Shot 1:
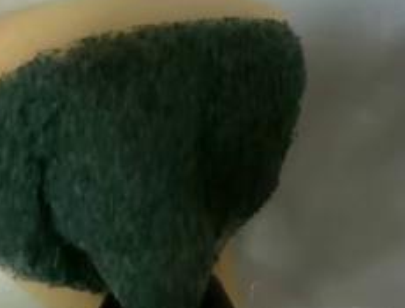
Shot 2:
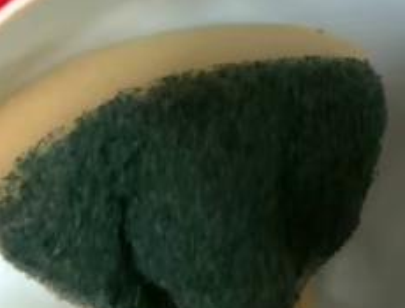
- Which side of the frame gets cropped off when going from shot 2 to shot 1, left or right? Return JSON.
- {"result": "left"}
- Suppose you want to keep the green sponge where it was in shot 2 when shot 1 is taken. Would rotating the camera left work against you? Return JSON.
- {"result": "no"}
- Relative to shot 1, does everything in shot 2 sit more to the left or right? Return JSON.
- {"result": "right"}
